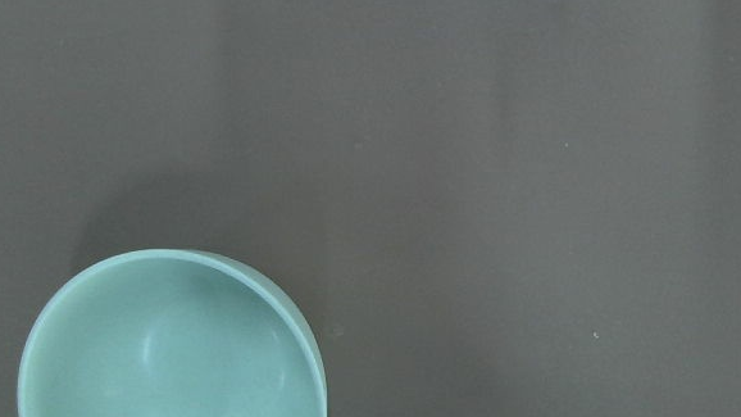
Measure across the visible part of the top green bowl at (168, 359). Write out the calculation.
Actual size ≈ 13.0 cm
Opposite edges: (22, 359), (321, 359)
Apparent size = 321 − 22 = 299 px
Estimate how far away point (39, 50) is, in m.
0.300
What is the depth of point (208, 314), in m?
0.300
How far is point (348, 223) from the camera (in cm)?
29.1
